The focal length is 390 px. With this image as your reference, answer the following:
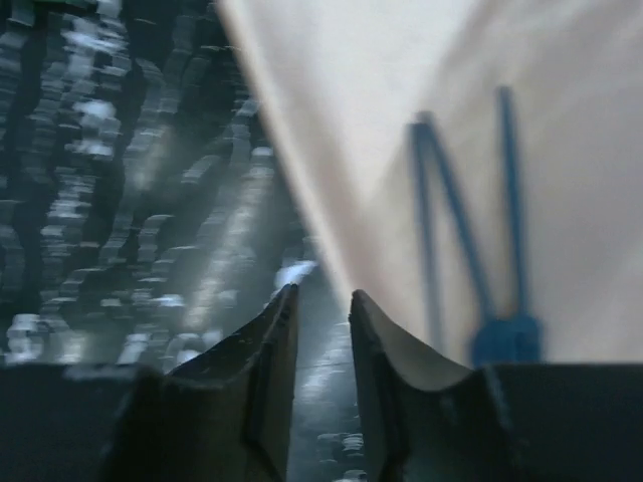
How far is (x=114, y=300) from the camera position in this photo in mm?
309

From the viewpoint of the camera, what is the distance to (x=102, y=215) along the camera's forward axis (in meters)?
0.302

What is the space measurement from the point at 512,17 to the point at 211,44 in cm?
18.9

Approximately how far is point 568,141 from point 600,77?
3.6cm

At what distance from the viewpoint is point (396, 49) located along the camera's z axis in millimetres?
236

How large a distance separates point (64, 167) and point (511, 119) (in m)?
0.323

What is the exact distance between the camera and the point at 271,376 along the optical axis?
8.3 cm

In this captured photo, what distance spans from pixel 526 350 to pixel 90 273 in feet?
1.054

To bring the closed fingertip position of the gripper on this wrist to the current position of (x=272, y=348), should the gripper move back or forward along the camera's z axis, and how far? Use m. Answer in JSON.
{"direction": "back", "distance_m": 0.061}

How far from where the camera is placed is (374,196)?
0.250 meters

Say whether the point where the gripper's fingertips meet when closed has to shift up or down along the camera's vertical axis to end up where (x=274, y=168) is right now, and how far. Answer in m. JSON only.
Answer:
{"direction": "up", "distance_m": 0.071}

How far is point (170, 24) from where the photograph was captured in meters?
0.271

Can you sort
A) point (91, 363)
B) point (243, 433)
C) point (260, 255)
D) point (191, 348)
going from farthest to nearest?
point (91, 363) → point (191, 348) → point (260, 255) → point (243, 433)

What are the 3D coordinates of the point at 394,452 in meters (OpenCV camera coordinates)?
(0.011, 0.033, 0.062)

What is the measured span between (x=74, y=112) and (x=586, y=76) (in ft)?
1.136

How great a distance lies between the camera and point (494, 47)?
0.224 m

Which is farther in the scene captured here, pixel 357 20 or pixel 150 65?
pixel 150 65

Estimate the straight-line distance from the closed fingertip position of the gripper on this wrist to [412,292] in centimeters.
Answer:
11.7

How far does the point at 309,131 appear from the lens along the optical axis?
251 millimetres

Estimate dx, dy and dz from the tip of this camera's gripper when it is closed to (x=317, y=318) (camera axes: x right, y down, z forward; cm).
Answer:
(-0.3, 3.1, 12.1)

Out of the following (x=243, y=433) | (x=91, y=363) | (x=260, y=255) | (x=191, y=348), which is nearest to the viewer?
(x=243, y=433)

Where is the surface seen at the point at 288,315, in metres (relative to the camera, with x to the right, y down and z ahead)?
(-0.011, 0.021, 0.115)

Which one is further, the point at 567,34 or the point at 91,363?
the point at 91,363

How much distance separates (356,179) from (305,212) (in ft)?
0.129

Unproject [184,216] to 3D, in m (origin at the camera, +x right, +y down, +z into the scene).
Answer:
(-0.103, -0.021, 0.286)

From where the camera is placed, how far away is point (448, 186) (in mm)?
237
